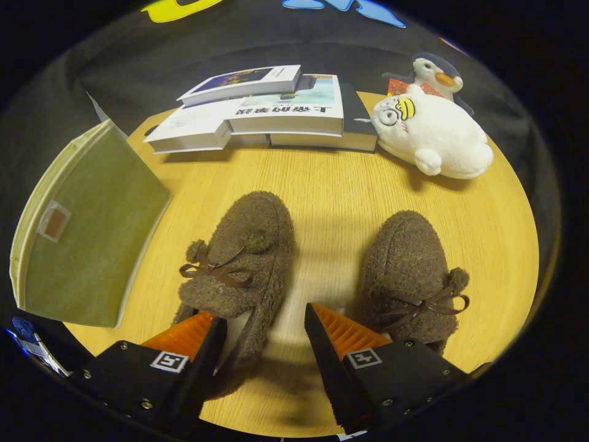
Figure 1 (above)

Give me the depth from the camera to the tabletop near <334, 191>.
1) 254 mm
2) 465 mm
1
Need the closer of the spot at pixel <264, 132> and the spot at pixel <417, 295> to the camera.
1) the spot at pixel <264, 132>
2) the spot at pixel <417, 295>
2
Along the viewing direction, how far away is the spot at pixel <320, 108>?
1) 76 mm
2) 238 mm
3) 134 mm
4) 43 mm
2
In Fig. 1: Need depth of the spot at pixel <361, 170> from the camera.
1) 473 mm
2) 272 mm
2
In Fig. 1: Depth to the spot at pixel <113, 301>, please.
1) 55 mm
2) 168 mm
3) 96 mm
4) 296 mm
2
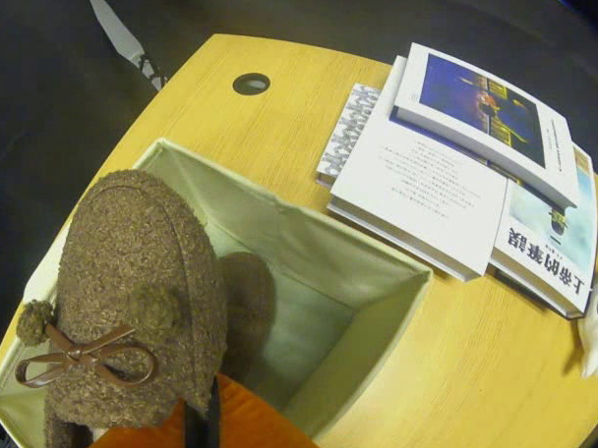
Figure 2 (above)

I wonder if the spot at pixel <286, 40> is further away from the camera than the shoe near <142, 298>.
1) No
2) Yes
2
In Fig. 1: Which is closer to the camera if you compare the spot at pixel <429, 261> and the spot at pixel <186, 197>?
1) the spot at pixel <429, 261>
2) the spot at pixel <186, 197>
1
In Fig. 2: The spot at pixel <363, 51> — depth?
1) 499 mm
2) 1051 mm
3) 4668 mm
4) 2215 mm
1
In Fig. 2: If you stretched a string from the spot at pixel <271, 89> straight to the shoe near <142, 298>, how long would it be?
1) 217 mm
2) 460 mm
2
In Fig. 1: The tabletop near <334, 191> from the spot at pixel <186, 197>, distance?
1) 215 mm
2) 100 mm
1
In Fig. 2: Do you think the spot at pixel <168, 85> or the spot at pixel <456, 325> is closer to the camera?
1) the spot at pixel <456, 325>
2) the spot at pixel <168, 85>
1
